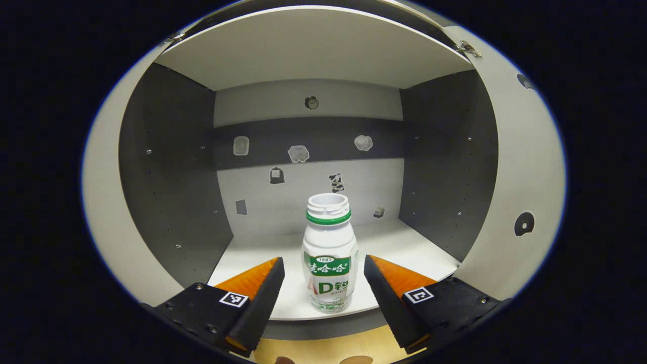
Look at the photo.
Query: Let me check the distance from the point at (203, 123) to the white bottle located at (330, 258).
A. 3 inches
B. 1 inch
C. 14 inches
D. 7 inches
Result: C. 14 inches
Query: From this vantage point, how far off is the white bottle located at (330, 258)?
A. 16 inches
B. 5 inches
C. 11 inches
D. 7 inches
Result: B. 5 inches
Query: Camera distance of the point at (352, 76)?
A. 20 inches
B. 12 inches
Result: B. 12 inches
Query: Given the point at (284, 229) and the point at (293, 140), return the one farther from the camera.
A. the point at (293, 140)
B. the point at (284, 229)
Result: B. the point at (284, 229)
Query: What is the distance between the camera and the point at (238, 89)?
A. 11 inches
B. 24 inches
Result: A. 11 inches
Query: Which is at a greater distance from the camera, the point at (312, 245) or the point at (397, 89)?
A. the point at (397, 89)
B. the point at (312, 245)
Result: A. the point at (397, 89)
